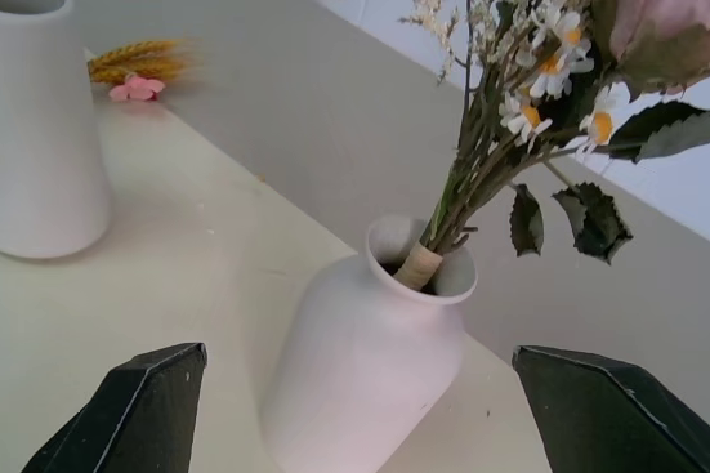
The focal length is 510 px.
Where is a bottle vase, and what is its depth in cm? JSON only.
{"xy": [360, 374], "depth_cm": 20.6}
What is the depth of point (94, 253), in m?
0.329
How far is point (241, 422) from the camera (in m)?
0.280
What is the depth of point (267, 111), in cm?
51.4
